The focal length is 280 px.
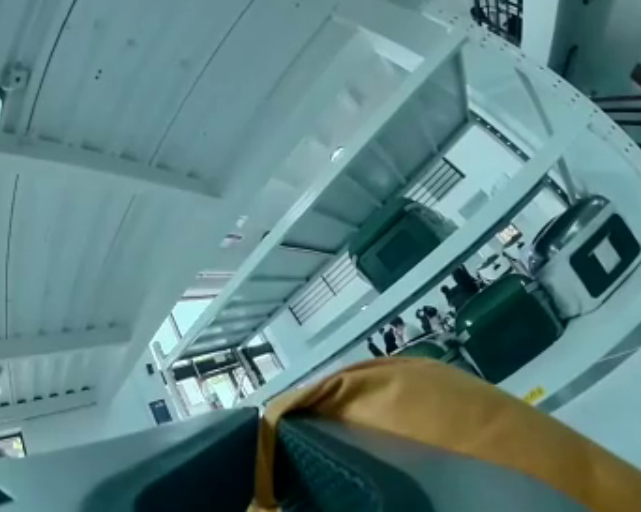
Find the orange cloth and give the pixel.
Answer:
[514, 437]

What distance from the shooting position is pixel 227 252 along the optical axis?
6.192 m

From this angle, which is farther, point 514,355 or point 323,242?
point 323,242

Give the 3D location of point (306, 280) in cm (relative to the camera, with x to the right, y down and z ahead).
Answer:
(-7.6, 13.5, 156.8)

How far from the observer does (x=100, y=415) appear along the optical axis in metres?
3.049

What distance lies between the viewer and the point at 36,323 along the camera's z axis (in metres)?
1.648

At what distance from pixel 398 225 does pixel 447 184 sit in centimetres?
571.3

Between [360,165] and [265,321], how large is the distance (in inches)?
45.46

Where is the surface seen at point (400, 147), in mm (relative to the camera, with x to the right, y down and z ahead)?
(303, -404, 1031)

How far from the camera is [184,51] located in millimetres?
1138

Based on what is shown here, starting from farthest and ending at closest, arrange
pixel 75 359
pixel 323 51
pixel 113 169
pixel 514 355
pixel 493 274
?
pixel 493 274
pixel 75 359
pixel 323 51
pixel 113 169
pixel 514 355

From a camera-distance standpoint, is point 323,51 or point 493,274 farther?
point 493,274

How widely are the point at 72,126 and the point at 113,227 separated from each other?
79.8 cm

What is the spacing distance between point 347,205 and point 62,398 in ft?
15.074

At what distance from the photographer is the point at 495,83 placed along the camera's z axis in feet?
3.396

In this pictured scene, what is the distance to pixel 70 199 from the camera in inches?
49.34

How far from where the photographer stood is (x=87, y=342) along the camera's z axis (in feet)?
7.021

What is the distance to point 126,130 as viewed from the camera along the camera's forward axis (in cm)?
123.8
